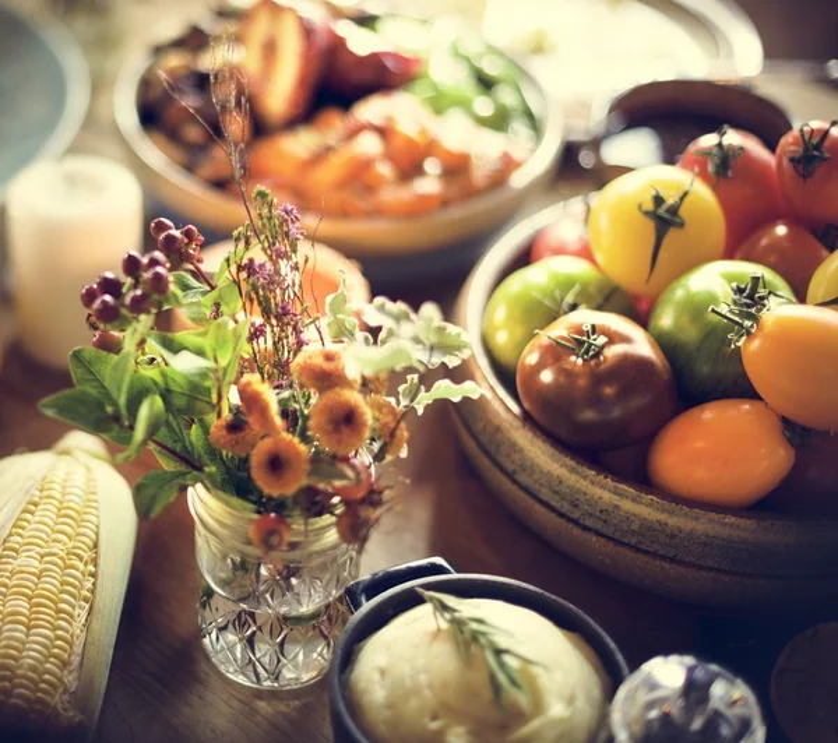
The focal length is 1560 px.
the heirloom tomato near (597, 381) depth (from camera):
712 millimetres
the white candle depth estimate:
846 millimetres
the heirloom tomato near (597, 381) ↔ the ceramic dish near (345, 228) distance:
246 millimetres
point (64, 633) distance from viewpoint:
664 millimetres
